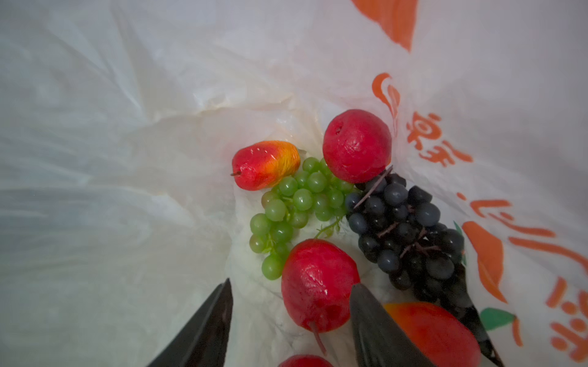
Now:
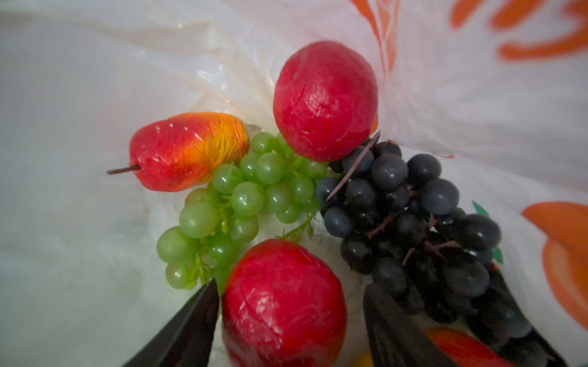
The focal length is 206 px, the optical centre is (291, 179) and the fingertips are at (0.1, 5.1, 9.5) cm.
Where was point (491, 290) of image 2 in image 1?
[454, 277]
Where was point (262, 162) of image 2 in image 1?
[312, 178]
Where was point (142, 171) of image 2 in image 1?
[241, 176]
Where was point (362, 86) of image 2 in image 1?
[382, 142]
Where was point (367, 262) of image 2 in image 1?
[375, 252]
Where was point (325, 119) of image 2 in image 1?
[357, 159]
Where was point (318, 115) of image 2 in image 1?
[353, 157]
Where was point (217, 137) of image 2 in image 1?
[283, 157]
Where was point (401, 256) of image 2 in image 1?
[399, 251]
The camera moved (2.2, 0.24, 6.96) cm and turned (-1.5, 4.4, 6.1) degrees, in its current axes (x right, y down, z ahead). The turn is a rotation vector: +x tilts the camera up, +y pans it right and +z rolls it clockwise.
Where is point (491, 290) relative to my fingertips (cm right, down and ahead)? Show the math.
Match in image 1: (454, 277)
Lens distortion: small
Corrected for the turn = (454, 277) rotated by (1.5, -4.4, -6.1) degrees = (437, 249)
Parallax in x = 437 - 491 = -54 px
Pixels from centre = 437 - 291 = 146 px
Depth = (focal length × move right - pixels from centre × move ahead) / parallax = (206 × 2.2 - 146 × 6.96) / (-54) = (453.2 - 1016.16) / (-54) = -562.96 / (-54) = 10.4 cm
Right of the camera ≈ 10.2 cm
Down from the camera ≈ 5.2 cm
From the fingertips = (right, down, depth) - fingertips = (10.2, 5.2, 10.4) - (0.1, 5.1, 9.5) = (10.1, 0.1, 0.9) cm
If I closed now, would that point be between the fingertips? no
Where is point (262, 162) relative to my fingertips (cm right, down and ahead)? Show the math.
Match in image 1: (312, 178)
Lens distortion: small
Corrected for the turn = (312, 178) rotated by (1.5, -4.4, -6.1) degrees = (296, 171)
Parallax in x = 296 - 262 = 34 px
Pixels from centre = 296 - 291 = 5 px
Depth = (focal length × move right - pixels from centre × move ahead) / parallax = (206 × 2.2 - 5 × 6.96) / 34 = (453.2 - 34.8) / 34 = 418.4 / 34 = 12.3 cm
Right of the camera = (x - centre x) × depth / focal length = (262 - 291) × 12.3 / 206 = -1.7 cm
Down from the camera = (y - centre y) × depth / focal length = (162 - 179) × 12.3 / 206 = -1.0 cm
From the fingertips = (right, down, depth) - fingertips = (-1.7, -1.0, 12.3) - (0.1, 5.1, 9.5) = (-1.8, -6.1, 2.8) cm
If I closed now, would that point be between the fingertips? no
